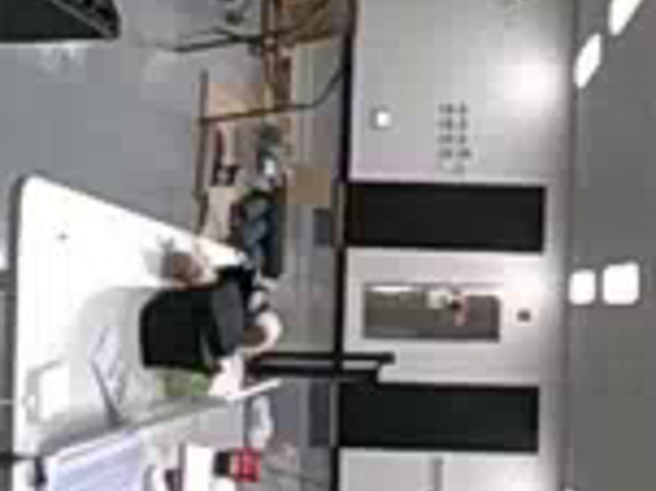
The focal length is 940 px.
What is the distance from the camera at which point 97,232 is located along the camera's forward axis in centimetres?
138.0

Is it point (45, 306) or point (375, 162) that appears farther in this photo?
point (375, 162)

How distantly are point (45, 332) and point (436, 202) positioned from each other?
798.1 cm

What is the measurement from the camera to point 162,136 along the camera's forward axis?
4042 mm

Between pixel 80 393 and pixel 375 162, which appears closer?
pixel 80 393

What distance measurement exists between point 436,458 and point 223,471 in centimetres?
743.8

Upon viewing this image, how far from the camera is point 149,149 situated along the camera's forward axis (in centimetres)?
388.8

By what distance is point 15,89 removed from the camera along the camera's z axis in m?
2.824

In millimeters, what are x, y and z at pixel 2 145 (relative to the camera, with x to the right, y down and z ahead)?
(-883, -272, 2743)

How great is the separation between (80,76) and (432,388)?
6.488 metres

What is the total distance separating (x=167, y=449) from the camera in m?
1.683

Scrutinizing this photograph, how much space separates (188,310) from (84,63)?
1961mm

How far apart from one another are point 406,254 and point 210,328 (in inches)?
297.74

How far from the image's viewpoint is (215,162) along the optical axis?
469.1cm

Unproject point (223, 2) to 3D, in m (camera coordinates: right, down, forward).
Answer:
(-0.507, -1.232, 4.944)

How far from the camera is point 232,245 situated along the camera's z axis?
16.495 feet

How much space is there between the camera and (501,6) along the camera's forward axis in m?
8.945

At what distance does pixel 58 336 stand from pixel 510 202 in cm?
801.9

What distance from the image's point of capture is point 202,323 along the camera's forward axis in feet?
5.093

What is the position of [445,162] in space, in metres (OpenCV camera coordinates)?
(1.141, -0.783, 8.962)
